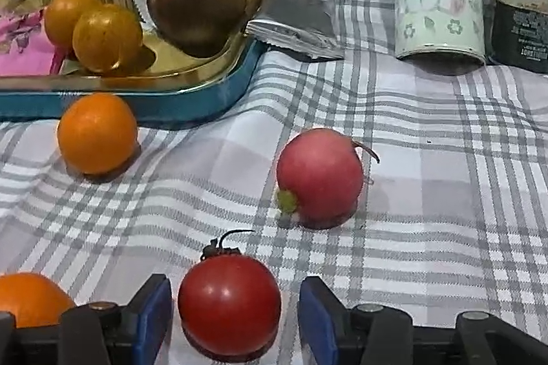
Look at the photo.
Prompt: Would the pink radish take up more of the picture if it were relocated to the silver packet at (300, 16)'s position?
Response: no

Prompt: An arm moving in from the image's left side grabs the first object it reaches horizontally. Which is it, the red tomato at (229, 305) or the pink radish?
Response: the red tomato

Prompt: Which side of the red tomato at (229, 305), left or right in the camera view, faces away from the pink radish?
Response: left

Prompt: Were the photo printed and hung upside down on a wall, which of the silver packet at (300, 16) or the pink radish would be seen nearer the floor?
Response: the silver packet

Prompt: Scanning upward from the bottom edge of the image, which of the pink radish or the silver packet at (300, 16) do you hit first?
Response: the pink radish

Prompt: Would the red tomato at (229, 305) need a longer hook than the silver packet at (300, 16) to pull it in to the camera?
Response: no

